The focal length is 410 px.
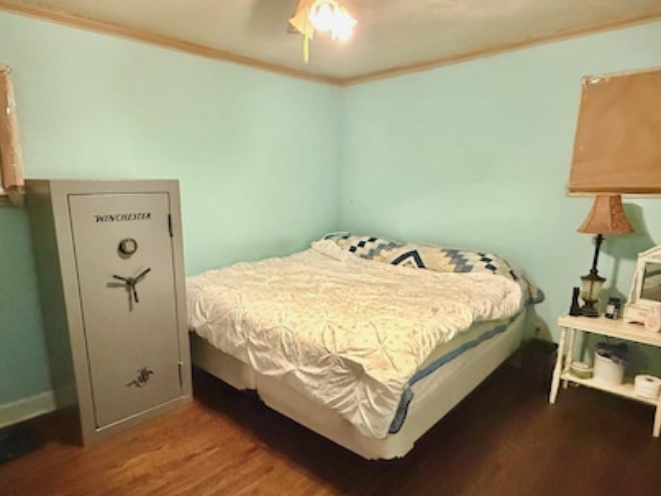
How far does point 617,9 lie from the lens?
2382 mm

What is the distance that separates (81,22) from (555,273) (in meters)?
3.29

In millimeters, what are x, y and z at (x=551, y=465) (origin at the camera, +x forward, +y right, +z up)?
(1965, 1051, -1055)

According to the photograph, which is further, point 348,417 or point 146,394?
point 146,394

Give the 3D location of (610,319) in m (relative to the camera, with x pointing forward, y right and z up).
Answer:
(2.41, 1.57, -0.42)

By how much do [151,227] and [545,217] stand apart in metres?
2.52

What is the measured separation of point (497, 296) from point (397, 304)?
2.13 ft

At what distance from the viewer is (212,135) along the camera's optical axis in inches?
116

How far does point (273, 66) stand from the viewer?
3.23 metres

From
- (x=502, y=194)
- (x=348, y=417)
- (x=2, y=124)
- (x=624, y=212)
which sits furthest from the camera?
(x=502, y=194)

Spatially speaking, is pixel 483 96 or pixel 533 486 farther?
pixel 483 96

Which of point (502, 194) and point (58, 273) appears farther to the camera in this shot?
point (502, 194)

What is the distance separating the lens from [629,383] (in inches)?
96.9

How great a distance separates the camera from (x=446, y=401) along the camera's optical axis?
2061 mm

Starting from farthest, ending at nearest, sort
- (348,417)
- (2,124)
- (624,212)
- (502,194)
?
(502,194), (624,212), (2,124), (348,417)

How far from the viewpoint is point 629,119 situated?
255 cm

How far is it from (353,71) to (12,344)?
10.2 ft

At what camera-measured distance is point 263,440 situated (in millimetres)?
2046

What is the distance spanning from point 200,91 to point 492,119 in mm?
2052

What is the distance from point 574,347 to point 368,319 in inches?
66.9

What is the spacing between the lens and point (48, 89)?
217cm

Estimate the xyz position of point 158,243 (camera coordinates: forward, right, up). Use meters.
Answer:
(2.16, -0.95, 0.01)

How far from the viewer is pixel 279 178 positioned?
3446 millimetres
